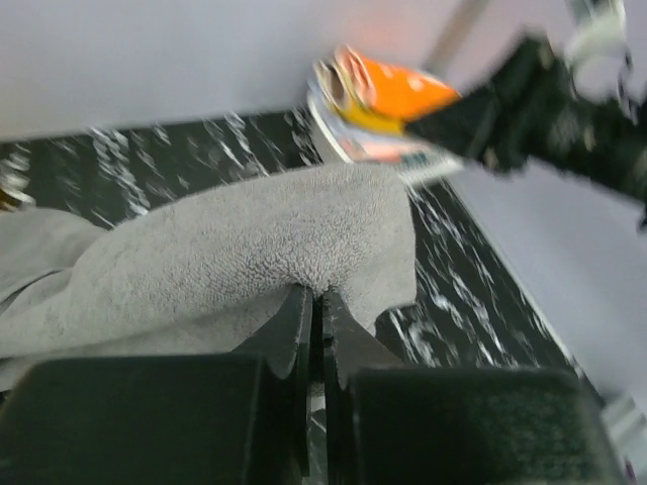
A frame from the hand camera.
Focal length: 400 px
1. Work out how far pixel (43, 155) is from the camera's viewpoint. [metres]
0.578
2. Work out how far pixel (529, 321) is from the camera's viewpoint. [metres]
0.702
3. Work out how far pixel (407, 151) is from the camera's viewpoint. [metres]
0.741
